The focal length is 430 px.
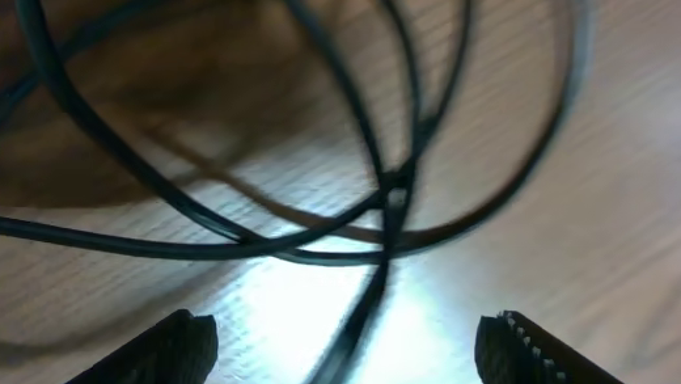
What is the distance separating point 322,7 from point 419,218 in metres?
0.081

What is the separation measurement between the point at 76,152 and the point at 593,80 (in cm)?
18.7

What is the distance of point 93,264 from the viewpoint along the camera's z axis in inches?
5.02

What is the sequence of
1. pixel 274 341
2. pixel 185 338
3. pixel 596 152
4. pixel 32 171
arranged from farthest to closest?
pixel 596 152, pixel 274 341, pixel 32 171, pixel 185 338

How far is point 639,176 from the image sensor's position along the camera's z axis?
0.193m

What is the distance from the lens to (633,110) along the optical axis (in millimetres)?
180

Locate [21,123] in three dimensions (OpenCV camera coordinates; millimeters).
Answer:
(-84, -18, 112)

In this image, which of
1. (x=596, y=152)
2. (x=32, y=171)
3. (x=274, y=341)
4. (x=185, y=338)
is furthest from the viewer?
(x=596, y=152)

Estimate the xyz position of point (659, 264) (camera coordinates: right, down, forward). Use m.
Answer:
(0.164, 0.037, 0.214)

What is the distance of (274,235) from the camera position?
0.471ft

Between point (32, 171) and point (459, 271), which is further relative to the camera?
point (459, 271)

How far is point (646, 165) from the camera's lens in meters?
0.192

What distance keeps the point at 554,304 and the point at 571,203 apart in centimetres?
4.9

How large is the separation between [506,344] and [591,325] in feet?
0.488

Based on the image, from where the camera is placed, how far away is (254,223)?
14.0 cm

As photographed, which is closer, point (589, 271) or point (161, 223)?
point (161, 223)

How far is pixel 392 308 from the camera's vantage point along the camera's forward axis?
16.7 centimetres

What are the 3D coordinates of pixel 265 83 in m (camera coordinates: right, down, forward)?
(-0.023, -0.033, 0.129)

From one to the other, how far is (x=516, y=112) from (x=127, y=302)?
15.1cm

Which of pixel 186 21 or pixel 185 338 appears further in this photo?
pixel 186 21

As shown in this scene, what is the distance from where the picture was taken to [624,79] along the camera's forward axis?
0.174 meters

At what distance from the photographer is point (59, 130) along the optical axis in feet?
0.379

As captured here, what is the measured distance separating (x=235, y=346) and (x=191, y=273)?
32mm
